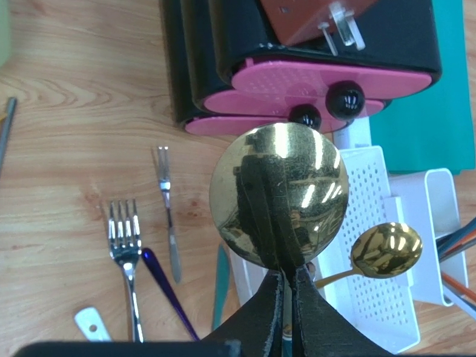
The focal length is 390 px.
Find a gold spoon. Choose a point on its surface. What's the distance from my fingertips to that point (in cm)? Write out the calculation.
Where the fingertips would meet: pixel (288, 271), depth ~ 14.9 cm
Gold spoon: pixel (386, 252), depth ~ 24.8 cm
Ahead = object depth - fingertip depth = 24.8 - 14.9 = 9.9 cm
Right of the fingertips ~ 6.1 cm
Down from the fingertips ~ 0.0 cm
Total distance = sqrt(ahead**2 + right**2 + down**2) = sqrt(9.9**2 + 6.1**2 + 0.0**2) = 11.6 cm
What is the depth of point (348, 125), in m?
0.47
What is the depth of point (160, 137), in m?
0.38
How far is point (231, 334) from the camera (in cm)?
8.2
